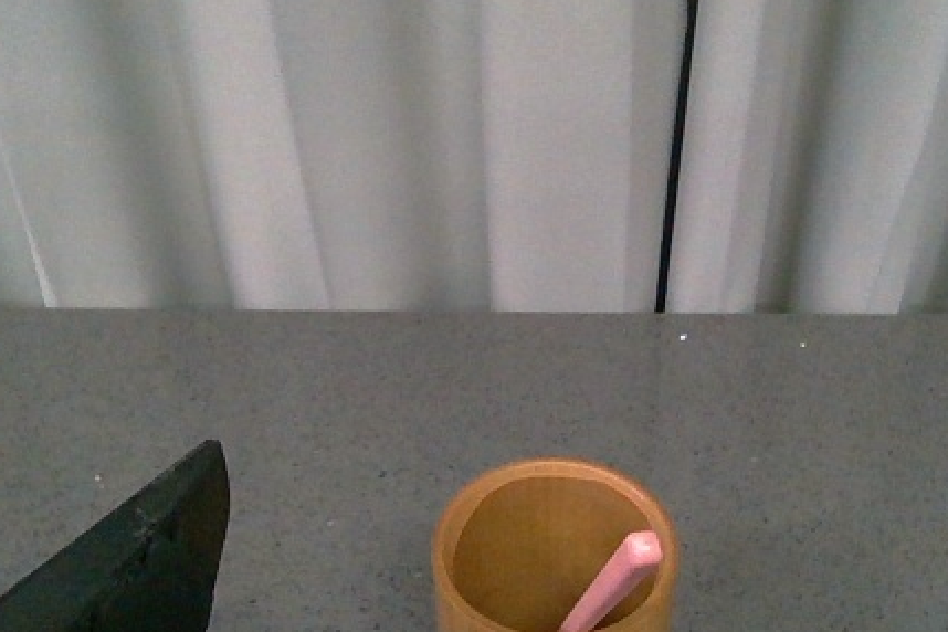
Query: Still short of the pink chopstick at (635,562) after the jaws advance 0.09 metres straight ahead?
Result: no
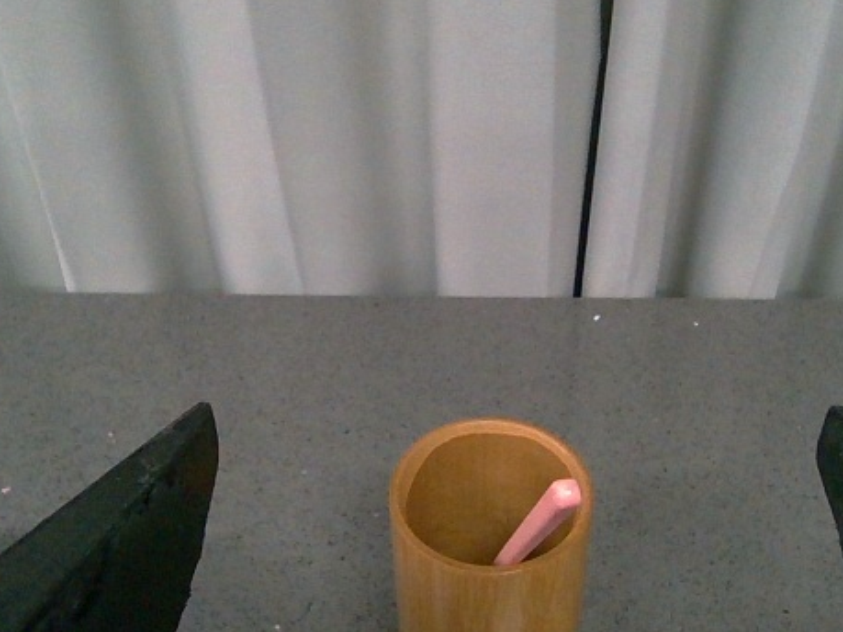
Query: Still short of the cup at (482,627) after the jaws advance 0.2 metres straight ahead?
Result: no
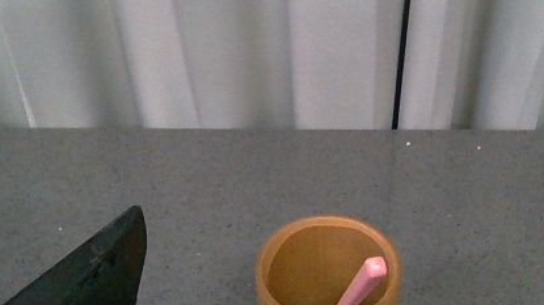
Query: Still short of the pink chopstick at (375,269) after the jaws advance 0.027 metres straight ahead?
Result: yes
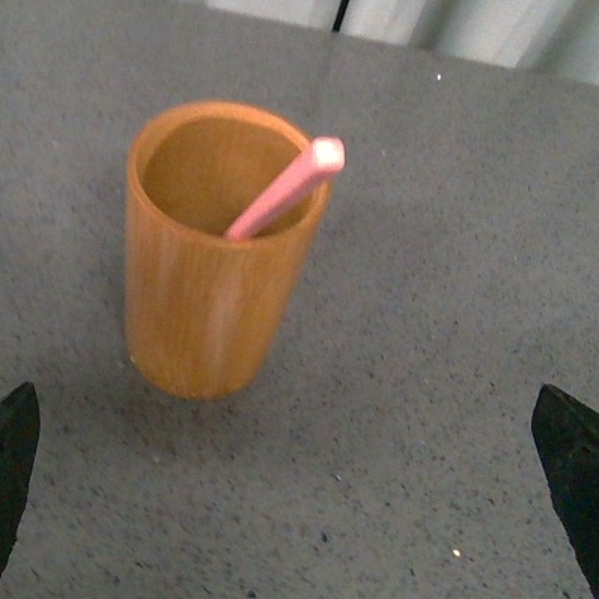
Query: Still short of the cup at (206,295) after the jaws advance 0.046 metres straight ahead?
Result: yes
